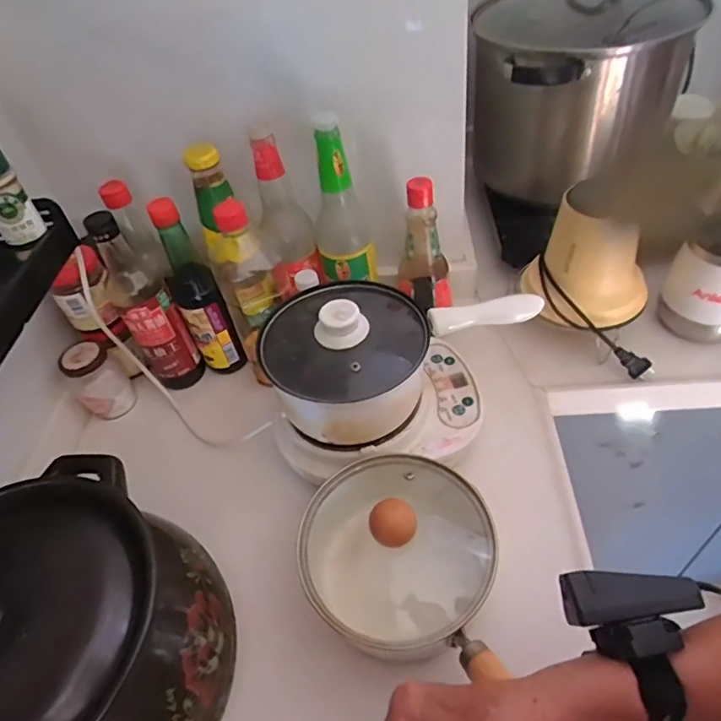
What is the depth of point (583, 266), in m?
0.581
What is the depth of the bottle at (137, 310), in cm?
64.1
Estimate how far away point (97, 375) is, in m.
0.644
